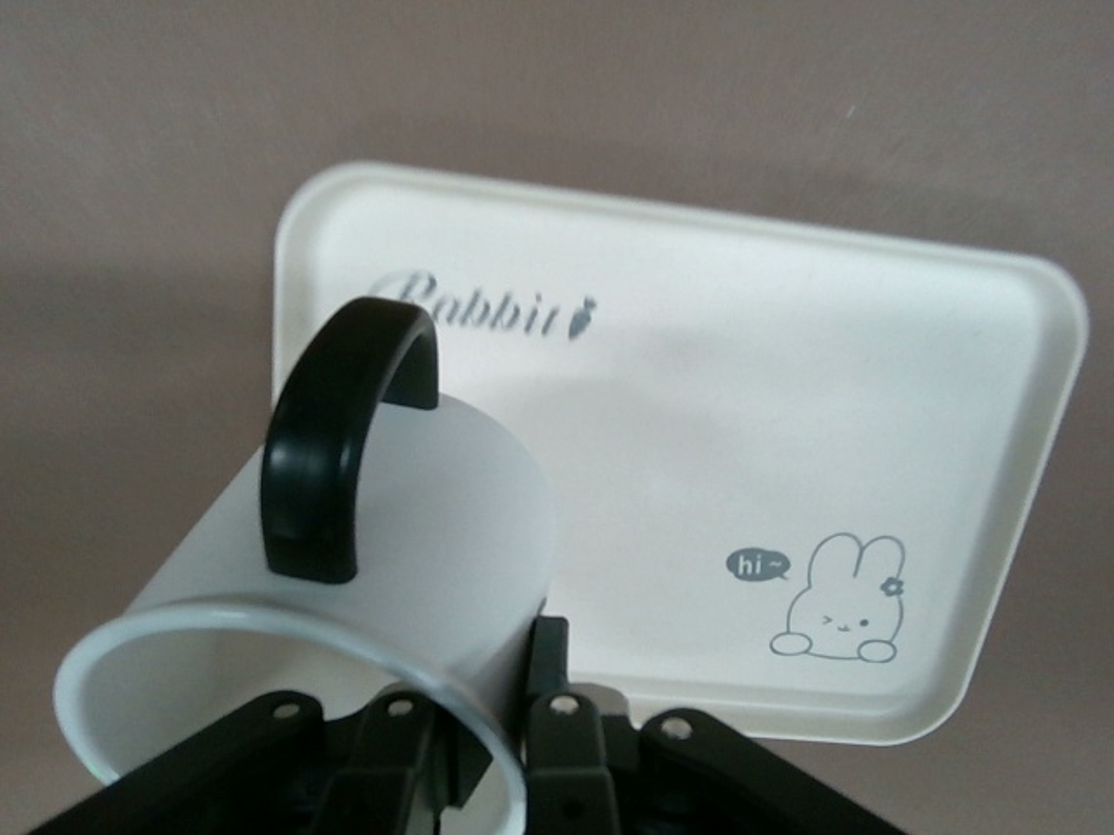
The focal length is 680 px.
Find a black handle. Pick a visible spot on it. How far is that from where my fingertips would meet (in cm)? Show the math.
Where the fingertips would meet: pixel (520, 679), depth ≈ 16.4 cm
Black handle: pixel (373, 355), depth ≈ 12.7 cm
Ahead = object depth - fingertip depth = 12.7 - 16.4 = -3.7 cm
Right of the fingertips ≈ -2.5 cm
Down from the fingertips ≈ -7.5 cm
Straight-line distance = sqrt(ahead^2 + right^2 + down^2) = sqrt((-3.7)^2 + (-2.5)^2 + (-7.5)^2) = 8.7 cm
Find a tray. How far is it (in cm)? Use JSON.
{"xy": [787, 425], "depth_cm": 27.2}
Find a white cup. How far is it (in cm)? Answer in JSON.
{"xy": [436, 613], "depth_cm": 13.2}
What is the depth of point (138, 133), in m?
0.236
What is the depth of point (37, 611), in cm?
28.4
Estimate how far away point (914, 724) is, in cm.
31.4
